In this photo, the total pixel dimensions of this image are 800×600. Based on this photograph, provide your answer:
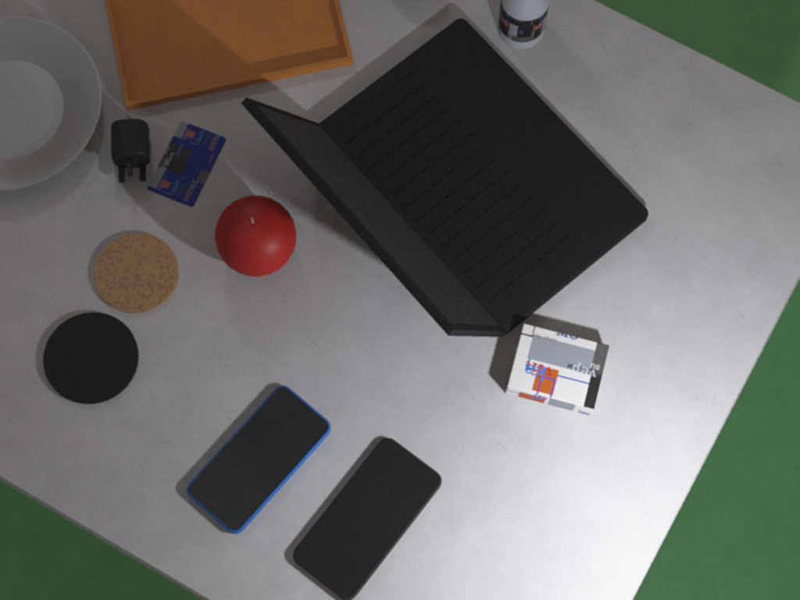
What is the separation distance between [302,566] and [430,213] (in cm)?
38.7

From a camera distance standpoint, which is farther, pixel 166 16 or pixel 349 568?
pixel 166 16

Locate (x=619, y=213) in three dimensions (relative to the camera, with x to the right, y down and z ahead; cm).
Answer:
(22.8, -9.0, 166.0)

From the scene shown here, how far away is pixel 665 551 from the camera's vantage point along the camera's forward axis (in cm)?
228.8

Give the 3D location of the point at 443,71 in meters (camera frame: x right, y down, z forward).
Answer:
(0.046, -0.245, 1.711)

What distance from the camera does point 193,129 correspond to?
5.580ft

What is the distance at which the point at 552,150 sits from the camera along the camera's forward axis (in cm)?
168.2

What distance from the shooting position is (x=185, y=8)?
1.74 m

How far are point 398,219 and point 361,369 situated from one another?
15.6 cm

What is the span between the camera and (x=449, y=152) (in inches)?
66.14

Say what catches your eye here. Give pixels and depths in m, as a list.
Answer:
- charger [130, 146]: 1.652 m
- phone [367, 519]: 1.560 m

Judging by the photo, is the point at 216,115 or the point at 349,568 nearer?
the point at 349,568

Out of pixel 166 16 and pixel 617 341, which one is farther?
pixel 166 16

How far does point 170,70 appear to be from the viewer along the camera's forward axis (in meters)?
1.72

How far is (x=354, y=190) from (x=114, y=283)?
0.28 m

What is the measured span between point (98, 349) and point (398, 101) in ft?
1.34

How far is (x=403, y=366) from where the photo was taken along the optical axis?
5.310 ft

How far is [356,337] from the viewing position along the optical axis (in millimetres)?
1628
